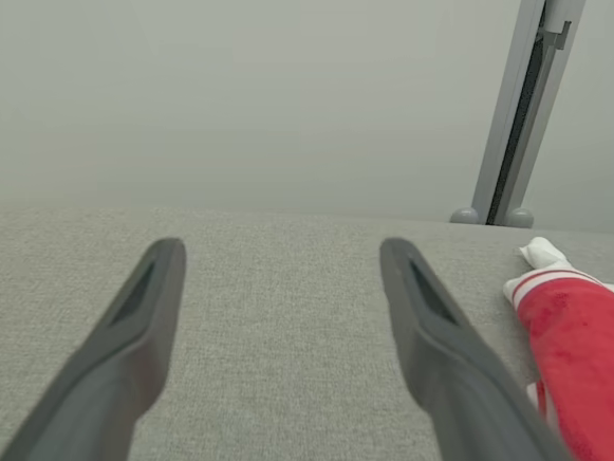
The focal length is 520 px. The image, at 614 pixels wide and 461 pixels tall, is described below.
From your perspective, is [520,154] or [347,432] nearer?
[347,432]

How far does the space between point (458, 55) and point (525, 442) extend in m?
0.657

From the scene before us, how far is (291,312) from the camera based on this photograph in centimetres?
30.9

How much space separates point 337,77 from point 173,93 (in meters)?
0.216

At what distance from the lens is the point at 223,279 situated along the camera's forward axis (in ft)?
1.107

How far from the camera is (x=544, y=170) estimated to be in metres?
0.736

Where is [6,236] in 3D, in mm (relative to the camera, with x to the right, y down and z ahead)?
(-230, 5, 388)

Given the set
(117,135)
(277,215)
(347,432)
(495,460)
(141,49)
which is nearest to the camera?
(495,460)

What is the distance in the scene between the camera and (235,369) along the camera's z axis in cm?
26.5

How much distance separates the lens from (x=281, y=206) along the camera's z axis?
0.753 metres

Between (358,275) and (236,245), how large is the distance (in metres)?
0.093

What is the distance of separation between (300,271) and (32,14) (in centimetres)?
52.7

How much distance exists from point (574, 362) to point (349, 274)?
15.4 centimetres

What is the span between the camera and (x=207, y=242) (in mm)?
383

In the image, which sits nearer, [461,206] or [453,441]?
[453,441]

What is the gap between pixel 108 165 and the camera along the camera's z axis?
0.723 metres

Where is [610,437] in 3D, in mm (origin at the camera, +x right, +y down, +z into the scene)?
(113, 77, 192)

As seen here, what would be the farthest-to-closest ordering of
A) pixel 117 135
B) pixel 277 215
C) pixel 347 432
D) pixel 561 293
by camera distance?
pixel 117 135 > pixel 277 215 > pixel 561 293 > pixel 347 432

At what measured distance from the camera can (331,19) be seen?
629 mm

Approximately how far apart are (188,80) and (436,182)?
369 millimetres

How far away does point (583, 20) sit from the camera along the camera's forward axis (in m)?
0.637

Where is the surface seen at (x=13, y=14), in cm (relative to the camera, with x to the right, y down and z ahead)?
(-36.8, -27.1, 62.5)

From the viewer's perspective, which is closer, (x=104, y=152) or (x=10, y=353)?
(x=10, y=353)
